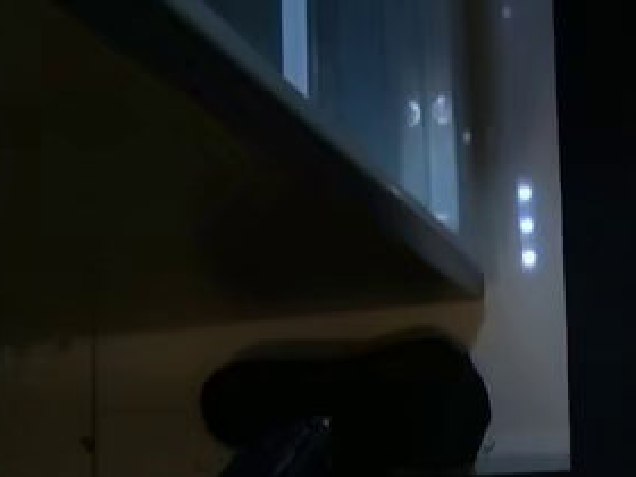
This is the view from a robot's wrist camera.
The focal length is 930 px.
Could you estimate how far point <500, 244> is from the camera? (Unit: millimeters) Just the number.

678

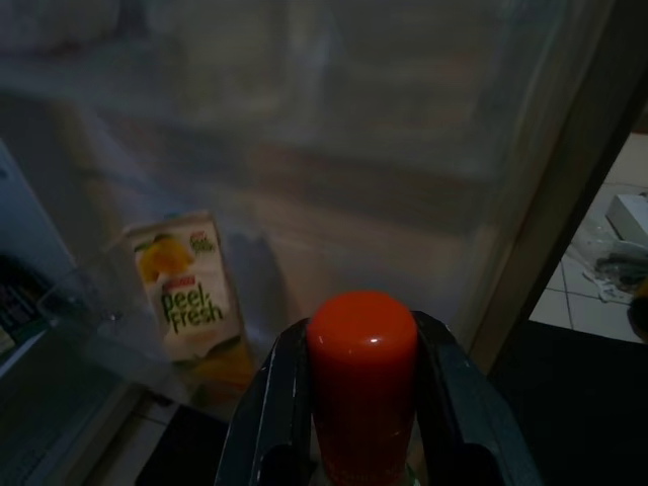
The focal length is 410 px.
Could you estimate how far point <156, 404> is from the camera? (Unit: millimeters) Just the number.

793

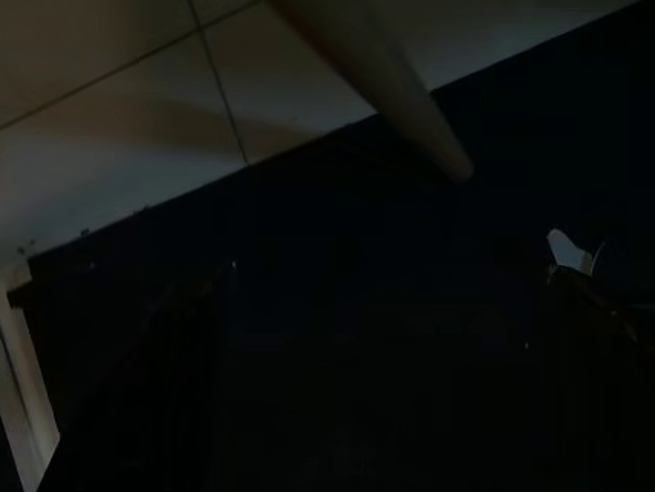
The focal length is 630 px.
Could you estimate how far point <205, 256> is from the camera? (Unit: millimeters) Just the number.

737

